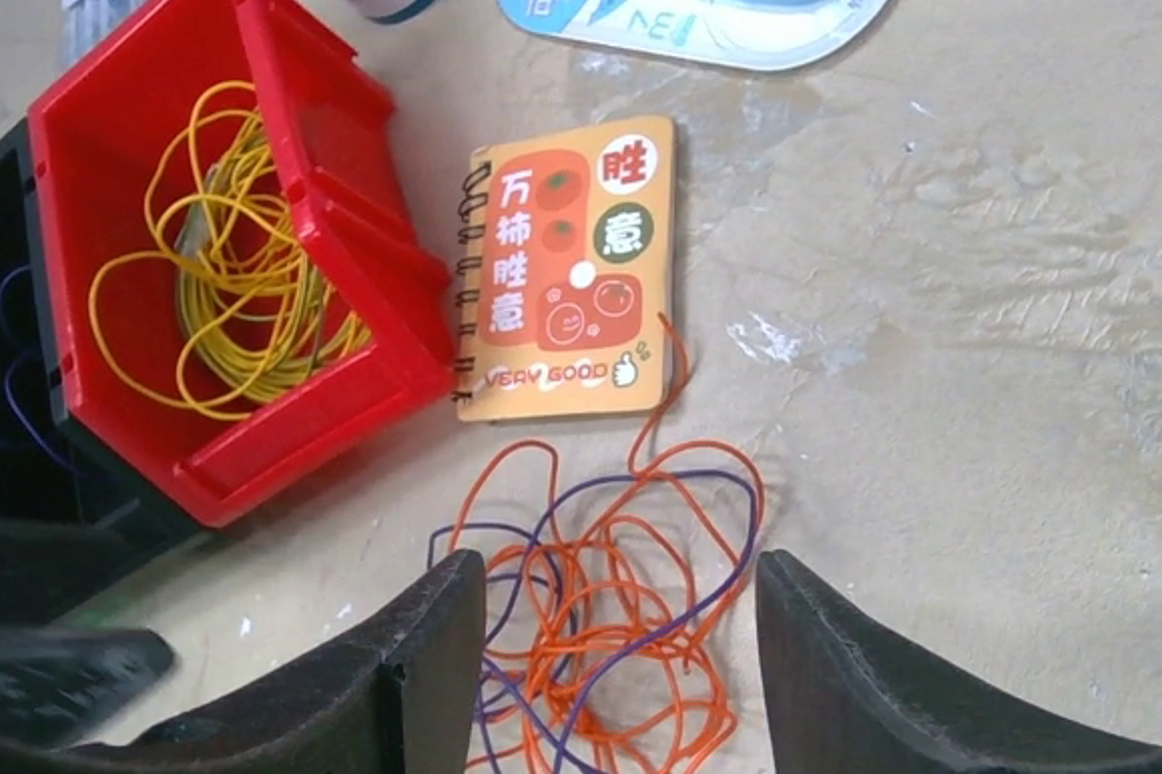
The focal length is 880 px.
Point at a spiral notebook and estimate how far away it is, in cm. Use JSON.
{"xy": [566, 193], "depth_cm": 30.6}
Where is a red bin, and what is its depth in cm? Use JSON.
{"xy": [213, 33], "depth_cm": 32.9}
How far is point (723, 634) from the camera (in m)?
0.267
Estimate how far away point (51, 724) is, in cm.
19.1
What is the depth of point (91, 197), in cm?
33.9
